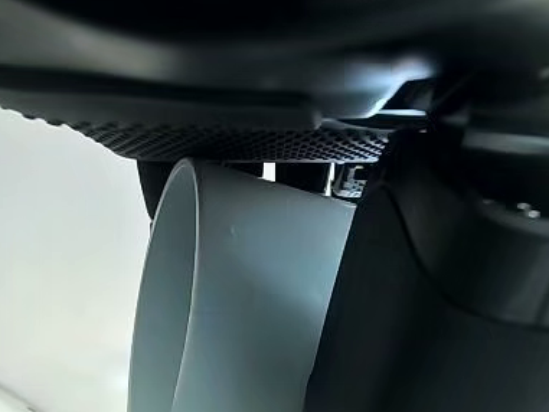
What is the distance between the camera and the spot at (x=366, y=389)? About 6.6 cm.
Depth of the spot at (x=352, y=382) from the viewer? Depth: 6.8 cm.
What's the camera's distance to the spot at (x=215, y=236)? 8.9 cm.
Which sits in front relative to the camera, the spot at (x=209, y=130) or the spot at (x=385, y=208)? Looks like the spot at (x=385, y=208).
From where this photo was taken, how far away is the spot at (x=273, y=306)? Roughly 8.8 cm from the viewpoint.
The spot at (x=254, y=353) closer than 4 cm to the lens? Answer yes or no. no
